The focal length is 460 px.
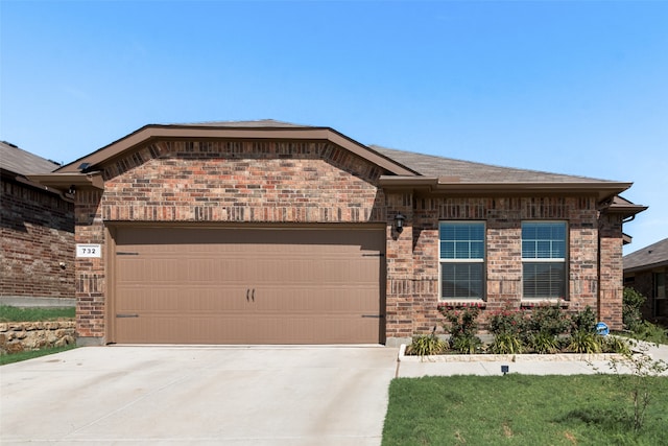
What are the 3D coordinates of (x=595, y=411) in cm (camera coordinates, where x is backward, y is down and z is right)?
(-539, 218, 304)

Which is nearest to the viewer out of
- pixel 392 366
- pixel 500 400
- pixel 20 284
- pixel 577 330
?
pixel 500 400

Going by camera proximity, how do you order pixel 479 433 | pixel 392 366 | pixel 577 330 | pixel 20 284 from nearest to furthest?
pixel 479 433
pixel 392 366
pixel 577 330
pixel 20 284

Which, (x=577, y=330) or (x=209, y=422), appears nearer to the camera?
(x=209, y=422)

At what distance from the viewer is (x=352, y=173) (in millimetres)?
10227

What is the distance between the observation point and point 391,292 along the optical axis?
1005 cm

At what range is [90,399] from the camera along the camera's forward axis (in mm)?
6270

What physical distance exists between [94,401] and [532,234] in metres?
9.34

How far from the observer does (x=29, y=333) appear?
10320 millimetres

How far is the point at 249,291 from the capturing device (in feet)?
34.2

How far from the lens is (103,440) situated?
484 cm

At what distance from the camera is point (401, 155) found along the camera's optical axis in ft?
46.5

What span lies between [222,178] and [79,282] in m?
3.88

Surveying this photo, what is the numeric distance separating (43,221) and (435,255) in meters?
11.5

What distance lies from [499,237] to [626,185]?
300 centimetres

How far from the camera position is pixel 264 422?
5.31 metres

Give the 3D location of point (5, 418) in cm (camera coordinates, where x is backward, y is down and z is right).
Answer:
(-554, 233, -392)

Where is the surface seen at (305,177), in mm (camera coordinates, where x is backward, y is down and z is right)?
(-10273, -1016, -635)

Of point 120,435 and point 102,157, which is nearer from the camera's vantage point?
point 120,435

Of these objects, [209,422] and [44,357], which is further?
[44,357]

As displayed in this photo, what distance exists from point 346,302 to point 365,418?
502 centimetres

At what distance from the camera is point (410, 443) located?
449cm

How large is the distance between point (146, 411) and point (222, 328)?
4.68 m
